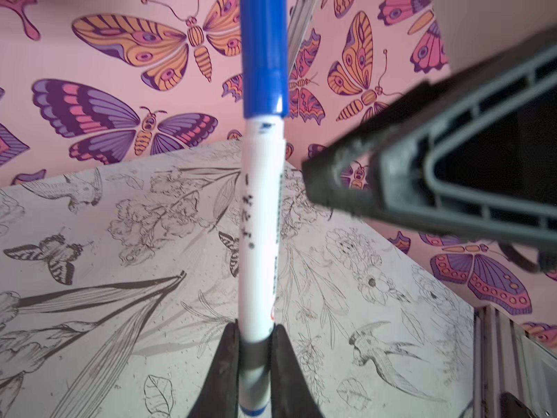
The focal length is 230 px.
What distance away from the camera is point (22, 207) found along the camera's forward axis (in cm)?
31.5

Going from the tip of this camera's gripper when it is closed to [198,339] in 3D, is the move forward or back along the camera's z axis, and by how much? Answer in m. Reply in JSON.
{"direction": "forward", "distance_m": 0.205}

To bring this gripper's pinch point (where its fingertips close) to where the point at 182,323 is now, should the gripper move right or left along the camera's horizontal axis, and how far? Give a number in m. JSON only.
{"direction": "left", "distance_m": 0.118}

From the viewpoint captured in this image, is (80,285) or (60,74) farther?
(60,74)

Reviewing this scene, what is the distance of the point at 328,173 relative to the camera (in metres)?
0.09

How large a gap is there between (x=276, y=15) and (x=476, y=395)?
577mm

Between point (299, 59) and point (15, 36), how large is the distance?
59.0 centimetres

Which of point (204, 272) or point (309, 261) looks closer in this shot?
point (204, 272)

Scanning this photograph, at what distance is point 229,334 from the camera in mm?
84

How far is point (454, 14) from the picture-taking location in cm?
11.3

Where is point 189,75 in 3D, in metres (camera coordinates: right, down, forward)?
(-0.193, -0.269, 0.481)

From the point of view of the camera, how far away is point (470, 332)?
0.52m

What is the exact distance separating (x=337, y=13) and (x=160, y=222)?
60.6 cm

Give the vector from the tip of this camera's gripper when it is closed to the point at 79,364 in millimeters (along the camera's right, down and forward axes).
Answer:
(-204, 108, 139)

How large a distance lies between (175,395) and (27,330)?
0.578ft

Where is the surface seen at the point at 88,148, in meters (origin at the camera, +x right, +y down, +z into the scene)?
(-0.359, -0.106, 0.404)

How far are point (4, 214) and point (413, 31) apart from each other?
31.10 inches

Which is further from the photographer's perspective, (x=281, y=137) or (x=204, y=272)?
(x=204, y=272)

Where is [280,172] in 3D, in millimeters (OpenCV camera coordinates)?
(0, -11, 73)

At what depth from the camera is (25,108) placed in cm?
30.5

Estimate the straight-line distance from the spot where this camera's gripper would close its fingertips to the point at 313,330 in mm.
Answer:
315

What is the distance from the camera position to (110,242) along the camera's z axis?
0.34m

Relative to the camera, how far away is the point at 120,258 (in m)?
0.33

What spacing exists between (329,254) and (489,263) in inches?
14.37

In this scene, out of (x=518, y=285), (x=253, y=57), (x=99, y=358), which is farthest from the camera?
(x=518, y=285)

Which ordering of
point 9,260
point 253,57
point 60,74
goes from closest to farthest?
point 253,57, point 9,260, point 60,74

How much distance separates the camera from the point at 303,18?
0.60m
